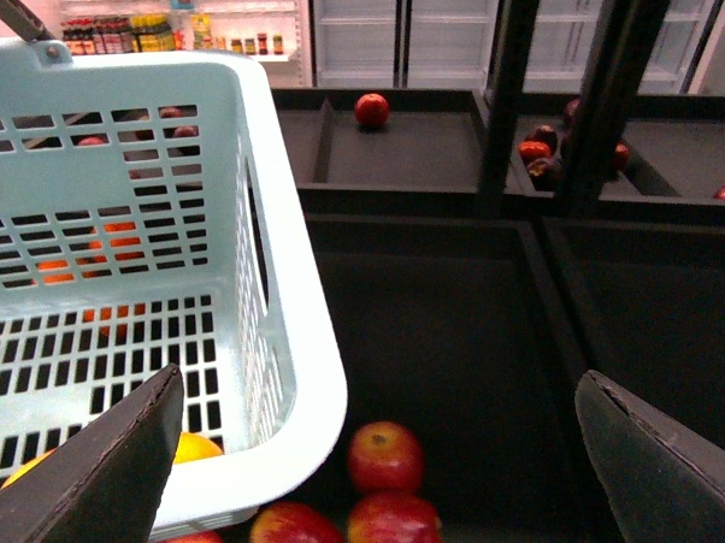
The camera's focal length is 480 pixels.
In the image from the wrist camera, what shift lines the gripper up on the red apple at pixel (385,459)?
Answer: 3.4 centimeters to the right and 29.6 centimeters down.
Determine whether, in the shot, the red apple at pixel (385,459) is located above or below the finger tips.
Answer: Below.
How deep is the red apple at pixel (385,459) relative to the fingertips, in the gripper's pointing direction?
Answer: 22.3 centimeters.
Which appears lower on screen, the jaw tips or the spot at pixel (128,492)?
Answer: The spot at pixel (128,492).
